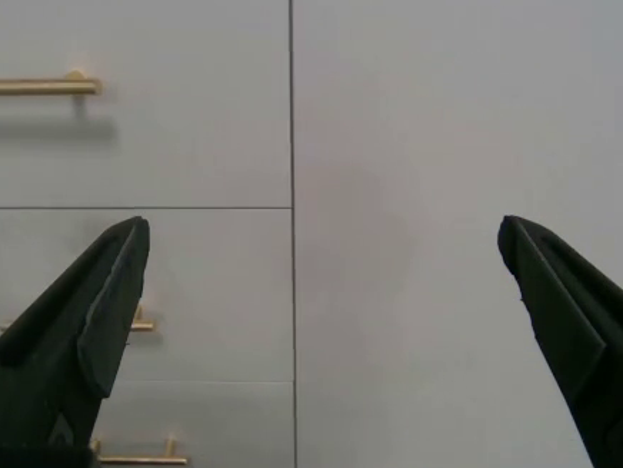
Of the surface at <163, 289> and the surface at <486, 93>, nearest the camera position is the surface at <486, 93>.
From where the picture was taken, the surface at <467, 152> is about 39.3 cm away.
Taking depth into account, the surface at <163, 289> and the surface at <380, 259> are 21.7 cm apart.
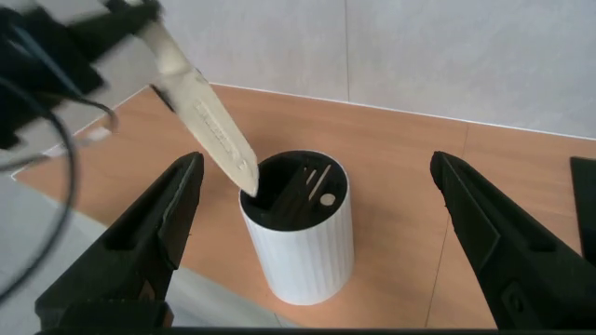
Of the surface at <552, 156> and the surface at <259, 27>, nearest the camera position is the surface at <552, 156>.
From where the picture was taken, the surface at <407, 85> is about 77.8 cm away.
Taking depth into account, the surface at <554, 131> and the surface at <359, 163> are 45.4 cm apart.
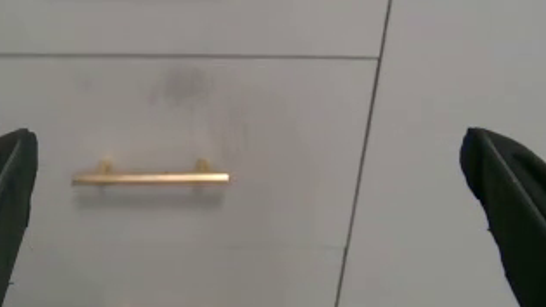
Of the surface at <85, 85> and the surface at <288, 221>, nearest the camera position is the surface at <85, 85>.
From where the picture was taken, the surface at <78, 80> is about 51.0 cm away.
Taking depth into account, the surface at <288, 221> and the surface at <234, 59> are 21.0 cm apart.
